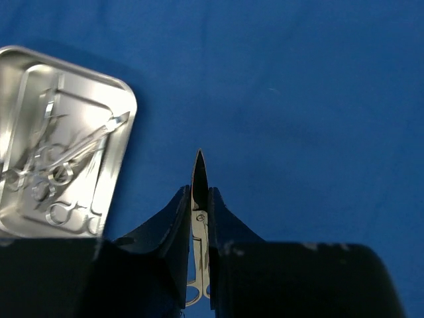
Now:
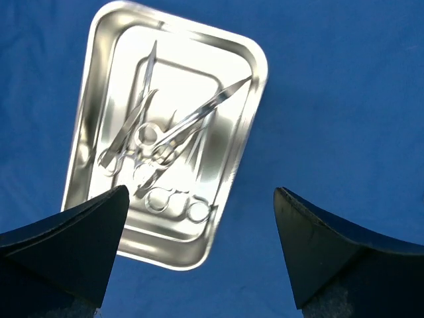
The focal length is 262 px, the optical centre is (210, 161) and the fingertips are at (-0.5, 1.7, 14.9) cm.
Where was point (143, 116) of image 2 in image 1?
[45, 140]
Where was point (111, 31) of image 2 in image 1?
[14, 67]
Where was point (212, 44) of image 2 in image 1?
[103, 82]
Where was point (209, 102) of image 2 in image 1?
[101, 128]
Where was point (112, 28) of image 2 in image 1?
[14, 65]
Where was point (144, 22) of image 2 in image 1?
[41, 61]
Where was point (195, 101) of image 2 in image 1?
[91, 126]
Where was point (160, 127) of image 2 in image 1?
[60, 149]
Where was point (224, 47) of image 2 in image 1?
[112, 85]
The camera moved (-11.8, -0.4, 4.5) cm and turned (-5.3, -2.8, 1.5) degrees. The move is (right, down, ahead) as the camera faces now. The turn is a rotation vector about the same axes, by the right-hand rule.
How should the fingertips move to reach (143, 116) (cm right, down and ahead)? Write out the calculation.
In image 1: (45, 140)
Lens distortion: small
Without the rotation = (45, 140) rotated by (5.3, 2.8, -1.5) degrees = (60, 120)
Disparity in x = 60 - 143 = -83 px
Pixels from centre = 60 - 210 = -150 px
Depth = (focal length * move right - pixels from centre * move ahead) / disparity = (262 * (-11.8) - (-150) * 4.5) / (-83) = (-3091.6 - (-675)) / (-83) = -2416.6 / (-83) = 29.1 cm
Right of the camera = (x - centre x) * depth / focal length = (143 - 210) * 29.1 / 262 = -7.4 cm
Down from the camera = (y - centre y) * depth / focal length = (116 - 161) * 29.1 / 262 = -5.0 cm
From the fingertips = (right, down, depth) - fingertips = (-7.4, -5.0, 29.1) - (-0.5, 1.7, 14.9) = (-6.9, -6.7, 14.2) cm
Between the fingers? no
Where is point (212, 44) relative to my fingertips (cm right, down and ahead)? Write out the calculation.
In image 1: (103, 82)
Lens distortion: small
Without the rotation = (103, 82) rotated by (5.3, 2.8, -1.5) degrees = (112, 59)
Disparity in x = 112 - 212 = -100 px
Pixels from centre = 112 - 210 = -98 px
Depth = (focal length * move right - pixels from centre * move ahead) / disparity = (262 * (-11.8) - (-98) * 4.5) / (-100) = (-3091.6 - (-441)) / (-100) = -2650.6 / (-100) = 26.5 cm
Right of the camera: about 0.2 cm
Down from the camera: about -12.0 cm
From the fingertips = (right, down, depth) - fingertips = (0.2, -12.0, 26.5) - (-0.5, 1.7, 14.9) = (0.7, -13.7, 11.6) cm
Between the fingers? no
